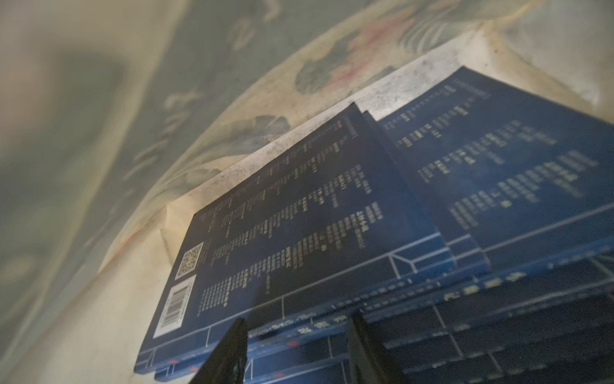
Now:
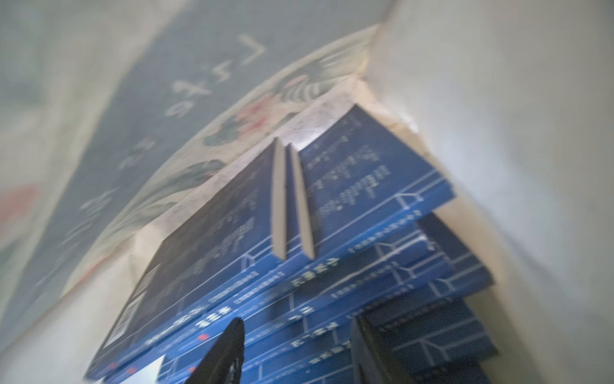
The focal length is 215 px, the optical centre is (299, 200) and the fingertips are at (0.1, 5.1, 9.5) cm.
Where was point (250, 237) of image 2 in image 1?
[387, 231]
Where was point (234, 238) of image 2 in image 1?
[350, 227]
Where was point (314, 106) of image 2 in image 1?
[413, 64]
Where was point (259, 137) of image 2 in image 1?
[340, 95]
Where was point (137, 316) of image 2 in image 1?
[197, 306]
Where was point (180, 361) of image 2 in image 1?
[259, 366]
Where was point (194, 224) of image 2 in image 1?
[247, 200]
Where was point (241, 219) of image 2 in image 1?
[352, 203]
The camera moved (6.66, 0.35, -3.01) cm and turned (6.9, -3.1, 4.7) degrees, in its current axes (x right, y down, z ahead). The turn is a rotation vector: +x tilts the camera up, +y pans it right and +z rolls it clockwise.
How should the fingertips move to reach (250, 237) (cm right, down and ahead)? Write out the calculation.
Same point in image 1: (387, 231)
Lens distortion: small
Without the rotation = (387, 231) rotated by (-6.9, 3.1, -4.7) degrees = (407, 251)
Parallax in x = 407 − 250 = 157 px
Pixels from centre = 407 − 299 = 108 px
Depth = (focal length × move right − pixels from centre × move ahead) / parallax = (215 × 6.66 − 108 × (-3.01)) / 157 = (1431.9 − (-325.08)) / 157 = 1756.98 / 157 = 11.2 cm
Right of the camera = (x − centre x) × depth / focal length = (250 − 299) × 11.2 / 215 = -2.6 cm
Down from the camera = (y − centre y) × depth / focal length = (237 − 200) × 11.2 / 215 = 1.9 cm
From the fingertips = (right, down, depth) − fingertips = (-2.6, 1.9, 11.2) − (0.1, 5.1, 9.5) = (-2.7, -3.2, 1.7) cm
Between the fingers? no
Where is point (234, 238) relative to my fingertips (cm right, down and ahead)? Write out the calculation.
Same point in image 1: (350, 227)
Lens distortion: small
Without the rotation = (350, 227) rotated by (-6.9, 3.1, -4.7) degrees = (367, 249)
Parallax in x = 367 − 234 = 133 px
Pixels from centre = 367 − 299 = 68 px
Depth = (focal length × move right − pixels from centre × move ahead) / parallax = (215 × 6.66 − 68 × (-3.01)) / 133 = (1431.9 − (-204.68)) / 133 = 1636.58 / 133 = 12.3 cm
Right of the camera ≈ -3.7 cm
Down from the camera ≈ 2.0 cm
From the fingertips = (right, down, depth) − fingertips = (-3.7, 2.0, 12.3) − (0.1, 5.1, 9.5) = (-3.8, -3.1, 2.8) cm
Between the fingers? no
